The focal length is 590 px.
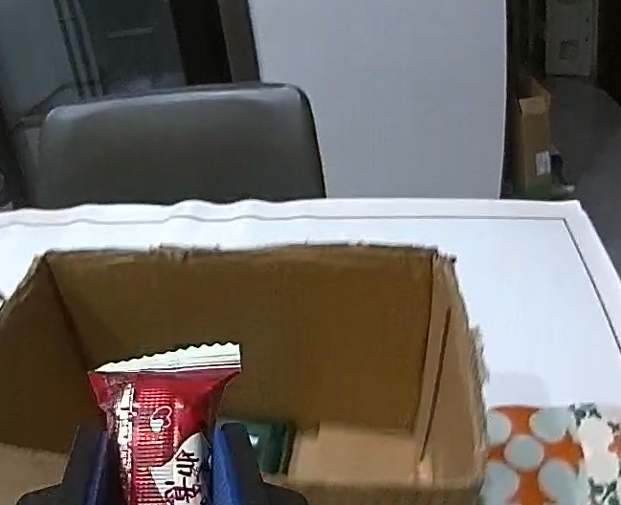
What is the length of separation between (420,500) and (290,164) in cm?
54.1

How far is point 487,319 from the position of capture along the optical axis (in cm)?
48.7

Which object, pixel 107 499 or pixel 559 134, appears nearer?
pixel 107 499

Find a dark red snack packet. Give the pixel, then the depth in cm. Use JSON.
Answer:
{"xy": [166, 467], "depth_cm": 10.6}

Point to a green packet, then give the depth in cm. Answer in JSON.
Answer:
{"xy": [272, 445], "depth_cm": 36.6}

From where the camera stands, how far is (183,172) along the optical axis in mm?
710

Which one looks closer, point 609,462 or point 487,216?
point 609,462

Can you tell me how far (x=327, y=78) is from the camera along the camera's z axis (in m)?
1.367

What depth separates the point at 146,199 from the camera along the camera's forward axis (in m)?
0.718

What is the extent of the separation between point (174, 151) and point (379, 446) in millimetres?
469

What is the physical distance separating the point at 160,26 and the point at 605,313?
50.83 inches

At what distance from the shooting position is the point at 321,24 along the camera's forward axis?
1292mm

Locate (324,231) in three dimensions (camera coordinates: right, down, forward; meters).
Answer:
(0.015, -0.021, 0.612)

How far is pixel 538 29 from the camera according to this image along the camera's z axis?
10.646 ft

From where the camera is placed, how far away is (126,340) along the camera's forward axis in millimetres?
355

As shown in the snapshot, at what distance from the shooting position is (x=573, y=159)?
234.5cm

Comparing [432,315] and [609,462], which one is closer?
[432,315]

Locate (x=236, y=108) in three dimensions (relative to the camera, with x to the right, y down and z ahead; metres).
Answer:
(-0.084, -0.174, 0.696)

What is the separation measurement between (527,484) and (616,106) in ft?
10.182
